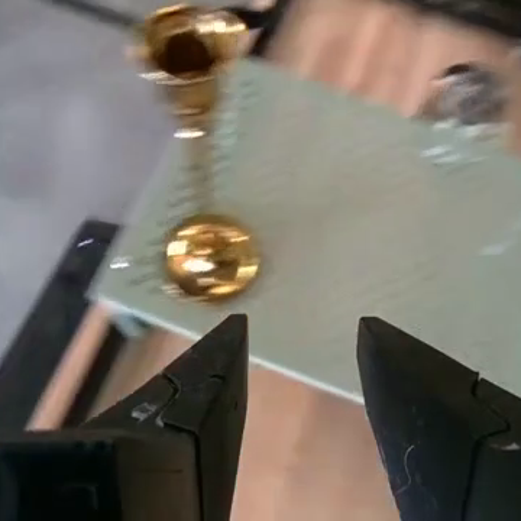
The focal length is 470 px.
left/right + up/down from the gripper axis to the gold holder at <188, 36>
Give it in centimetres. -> Left by 3.4 cm and up by 7.3 cm
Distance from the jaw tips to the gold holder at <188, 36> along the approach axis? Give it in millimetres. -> 67 mm
